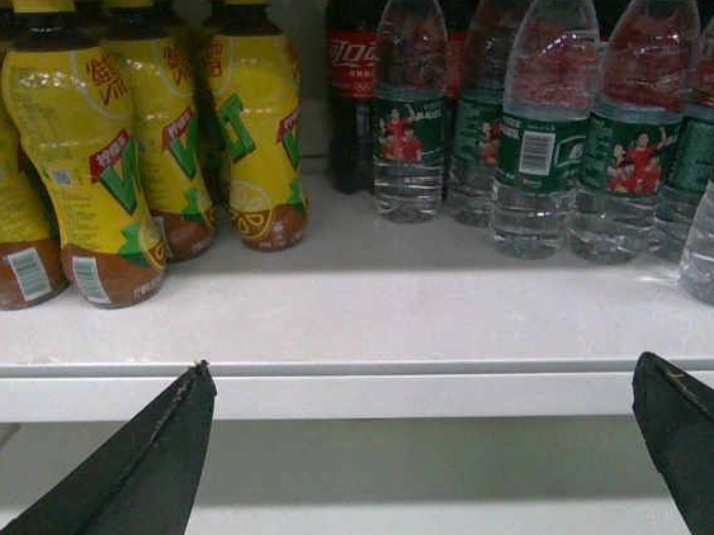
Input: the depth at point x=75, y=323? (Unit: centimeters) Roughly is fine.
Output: 35 cm
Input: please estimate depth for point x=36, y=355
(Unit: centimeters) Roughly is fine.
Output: 32 cm
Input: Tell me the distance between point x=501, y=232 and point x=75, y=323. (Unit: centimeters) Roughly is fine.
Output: 33 cm
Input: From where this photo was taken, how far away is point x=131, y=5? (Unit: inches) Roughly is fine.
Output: 14 in
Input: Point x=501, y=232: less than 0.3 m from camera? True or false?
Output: False
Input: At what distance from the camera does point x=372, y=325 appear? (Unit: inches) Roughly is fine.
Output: 14 in
